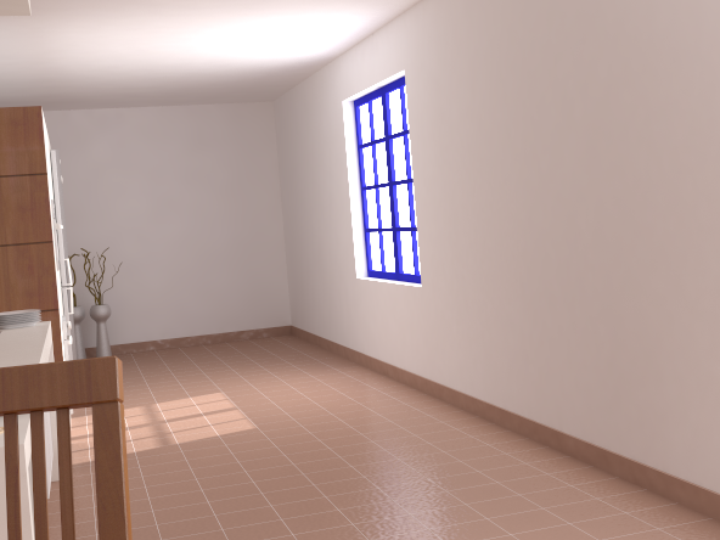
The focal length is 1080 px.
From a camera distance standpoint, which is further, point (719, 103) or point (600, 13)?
point (600, 13)

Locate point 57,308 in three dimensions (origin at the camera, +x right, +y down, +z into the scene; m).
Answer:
(-1.77, 0.22, 6.53)

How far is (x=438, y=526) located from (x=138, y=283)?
7605 millimetres

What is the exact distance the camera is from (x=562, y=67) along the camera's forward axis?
4.77 metres

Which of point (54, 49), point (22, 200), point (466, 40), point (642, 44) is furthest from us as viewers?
point (54, 49)

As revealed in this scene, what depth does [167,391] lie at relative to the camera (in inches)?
330

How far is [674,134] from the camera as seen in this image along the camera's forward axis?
3916 millimetres

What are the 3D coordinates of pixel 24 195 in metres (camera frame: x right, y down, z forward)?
(-1.94, -0.44, 6.47)

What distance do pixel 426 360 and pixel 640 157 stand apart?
10.6 ft

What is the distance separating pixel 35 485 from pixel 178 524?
3.33 m

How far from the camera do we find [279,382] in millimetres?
8279

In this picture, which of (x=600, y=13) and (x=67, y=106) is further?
(x=67, y=106)

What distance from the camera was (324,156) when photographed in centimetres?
949

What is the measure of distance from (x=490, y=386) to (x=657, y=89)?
8.08ft

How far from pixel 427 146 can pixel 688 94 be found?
3.02 meters

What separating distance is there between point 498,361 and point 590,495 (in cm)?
159

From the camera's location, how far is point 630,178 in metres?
4.27

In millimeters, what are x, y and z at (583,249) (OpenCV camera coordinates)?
(994, -89, 4744)

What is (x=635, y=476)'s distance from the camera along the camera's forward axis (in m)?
4.45

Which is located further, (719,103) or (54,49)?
(54,49)

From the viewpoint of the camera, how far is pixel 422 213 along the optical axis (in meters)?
6.94

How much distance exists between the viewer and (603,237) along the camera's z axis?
4.54 meters

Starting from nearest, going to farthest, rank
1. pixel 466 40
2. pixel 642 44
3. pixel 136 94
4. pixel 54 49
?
pixel 642 44
pixel 466 40
pixel 54 49
pixel 136 94
